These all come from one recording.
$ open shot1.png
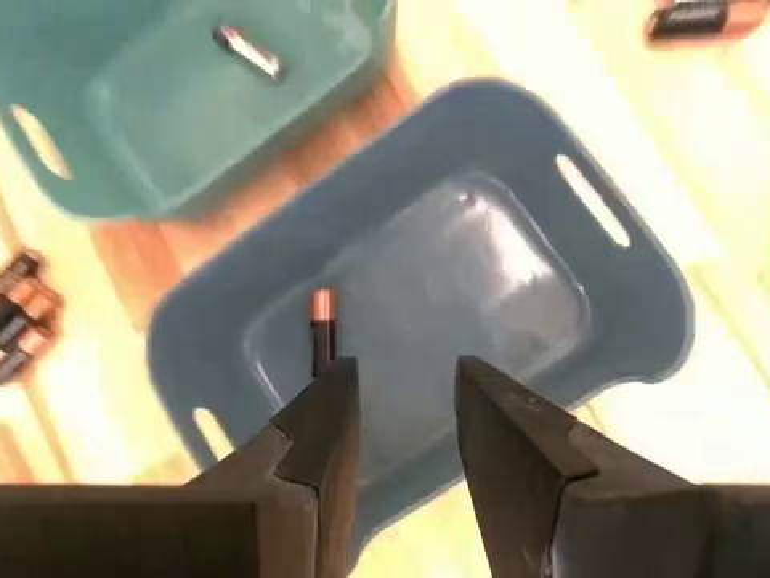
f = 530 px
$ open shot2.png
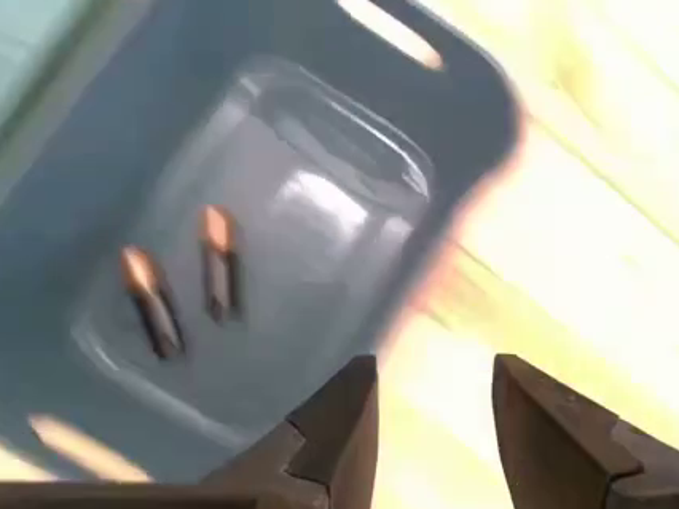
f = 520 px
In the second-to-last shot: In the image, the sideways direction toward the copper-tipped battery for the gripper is left.
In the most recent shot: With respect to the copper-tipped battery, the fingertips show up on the right side of the frame.
